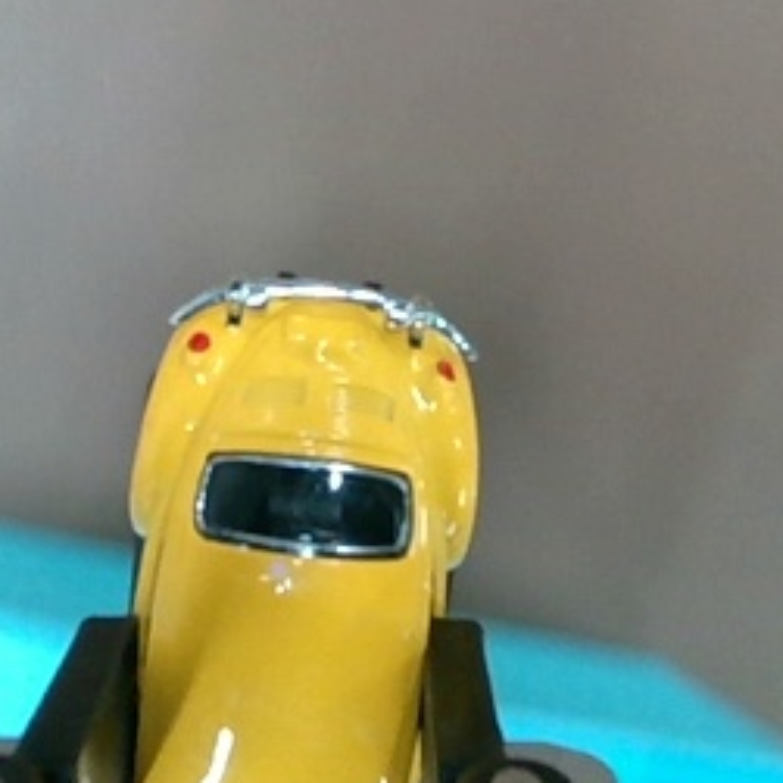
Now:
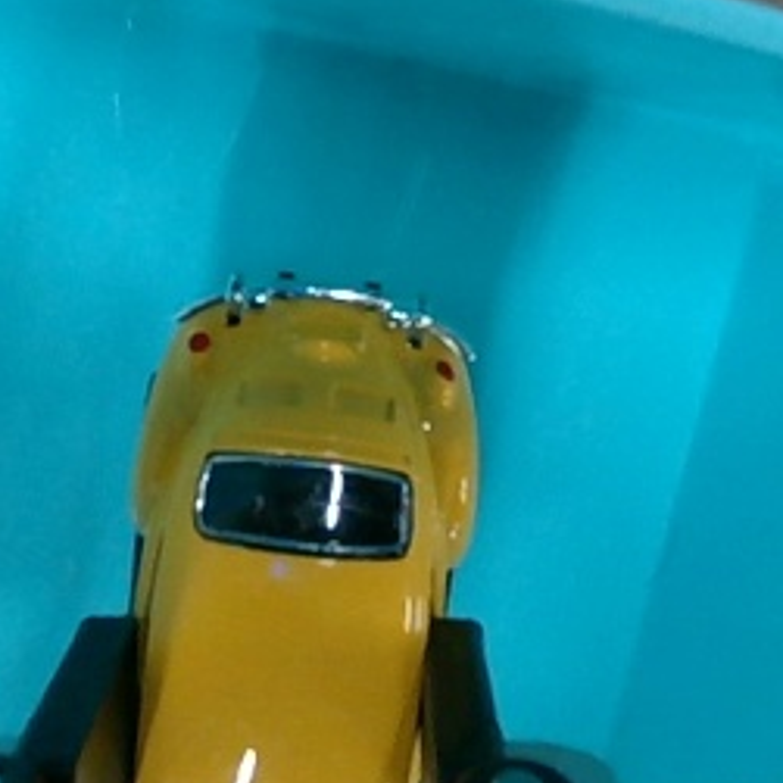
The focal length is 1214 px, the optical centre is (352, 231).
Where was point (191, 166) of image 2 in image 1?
hidden
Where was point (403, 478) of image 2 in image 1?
moved
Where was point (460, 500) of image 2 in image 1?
moved
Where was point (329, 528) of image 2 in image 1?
moved
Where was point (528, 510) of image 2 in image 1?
out of view
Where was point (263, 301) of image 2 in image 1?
moved
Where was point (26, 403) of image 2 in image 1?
out of view
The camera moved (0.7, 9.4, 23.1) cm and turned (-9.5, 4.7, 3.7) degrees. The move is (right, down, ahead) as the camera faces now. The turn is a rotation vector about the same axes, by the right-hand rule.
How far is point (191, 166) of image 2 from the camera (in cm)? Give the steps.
Match in image 1: hidden, so can't triangulate
Depth by eye ~ 19.5 cm
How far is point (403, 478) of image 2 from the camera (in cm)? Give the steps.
Match in image 1: it moved, so can't triangulate
Depth by eye ~ 14.9 cm
